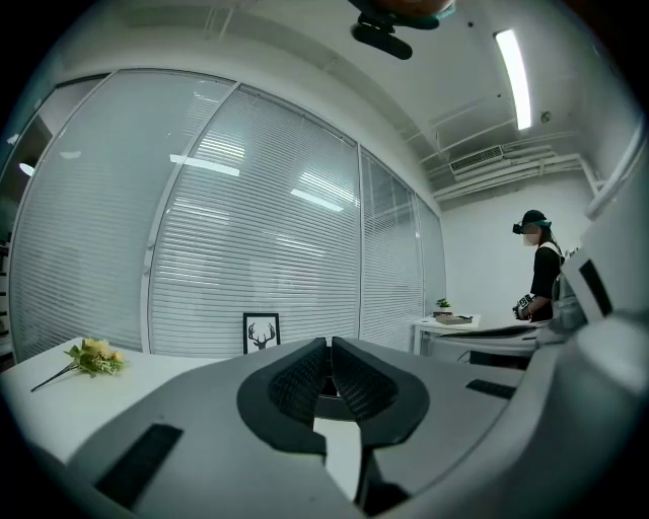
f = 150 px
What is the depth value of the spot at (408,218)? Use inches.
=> Close to 62.5 in.
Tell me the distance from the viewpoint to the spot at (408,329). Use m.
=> The camera is 1.339 m from the spot at (408,329).
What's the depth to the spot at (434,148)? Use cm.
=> Approximately 193.6 cm.
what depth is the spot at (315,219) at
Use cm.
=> I'd estimate 85.9 cm.
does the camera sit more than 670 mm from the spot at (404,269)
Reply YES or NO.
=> YES.
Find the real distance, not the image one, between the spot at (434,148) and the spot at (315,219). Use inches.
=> Straight line: 108.9 in.
